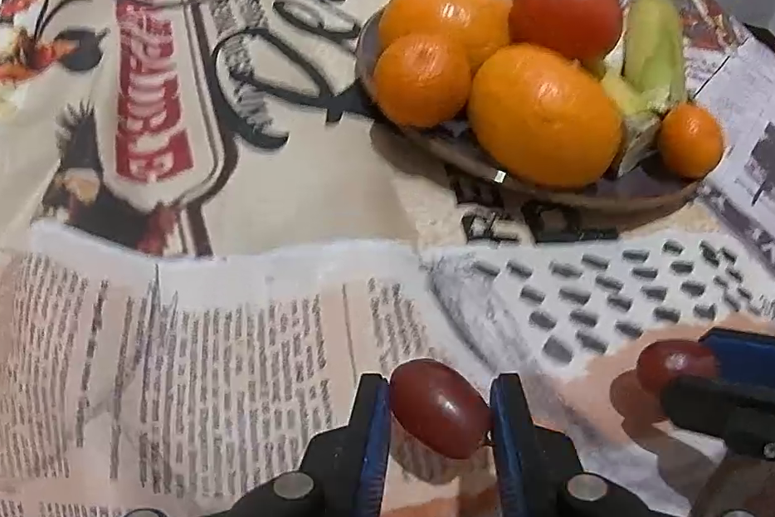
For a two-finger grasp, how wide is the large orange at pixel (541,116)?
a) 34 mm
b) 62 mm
b) 62 mm
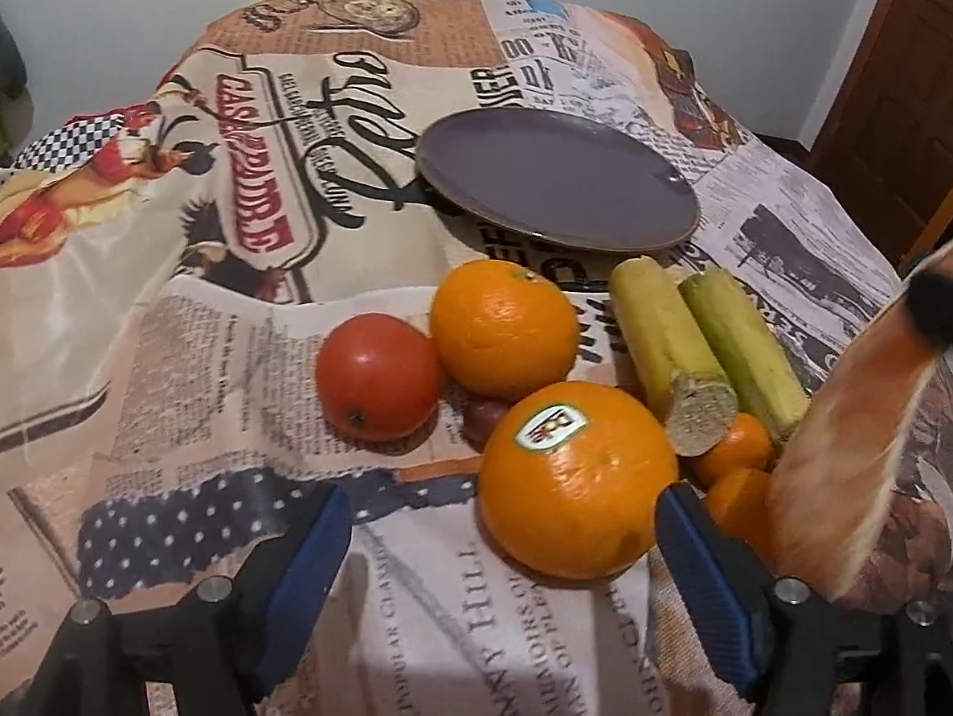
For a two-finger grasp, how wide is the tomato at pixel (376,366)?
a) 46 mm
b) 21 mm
a) 46 mm
